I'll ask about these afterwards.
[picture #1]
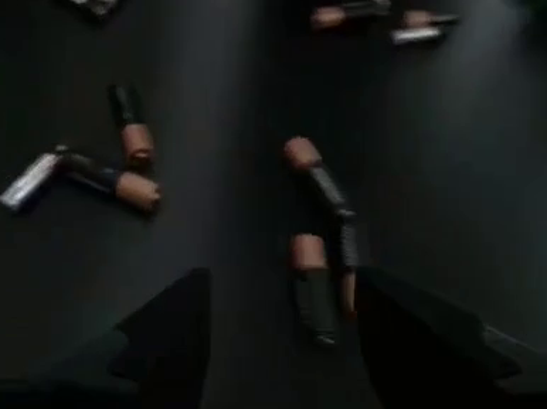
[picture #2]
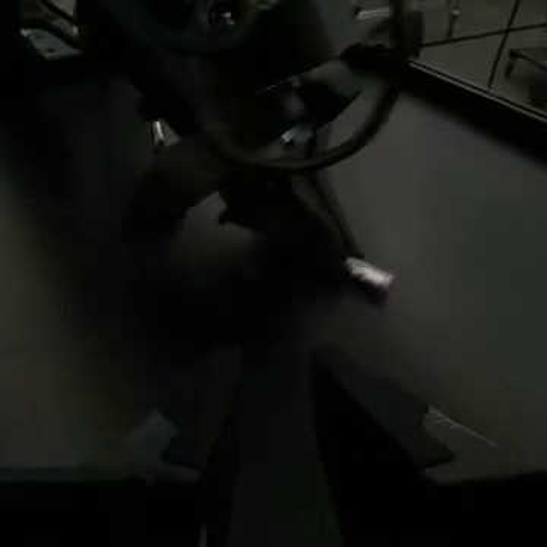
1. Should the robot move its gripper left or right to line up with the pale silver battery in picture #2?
right
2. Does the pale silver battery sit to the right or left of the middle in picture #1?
left
